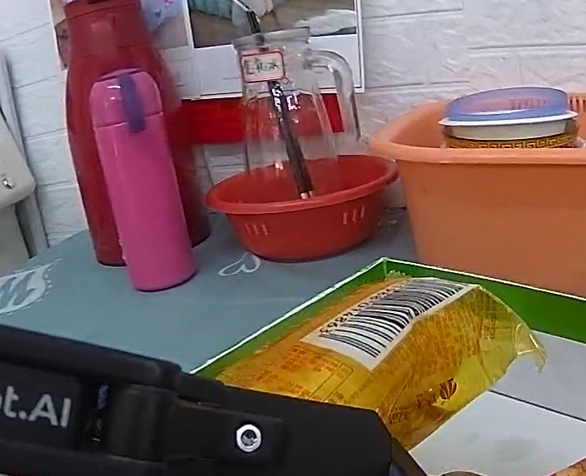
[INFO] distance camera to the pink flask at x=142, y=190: 53.5 centimetres
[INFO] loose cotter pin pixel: loose cotter pin not found
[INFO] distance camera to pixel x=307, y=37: 57.2 centimetres
